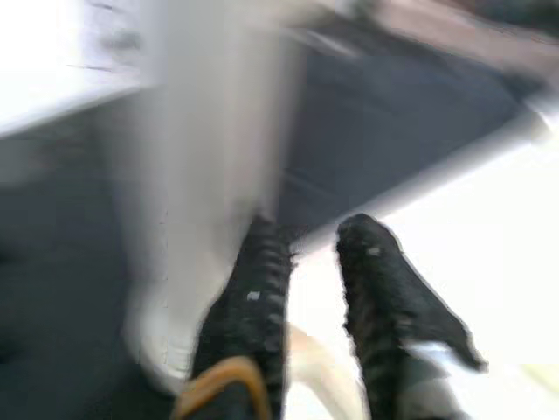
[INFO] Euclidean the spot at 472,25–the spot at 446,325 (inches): 40.2
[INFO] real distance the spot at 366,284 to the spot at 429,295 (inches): 0.5
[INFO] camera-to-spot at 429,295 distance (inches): 2.6
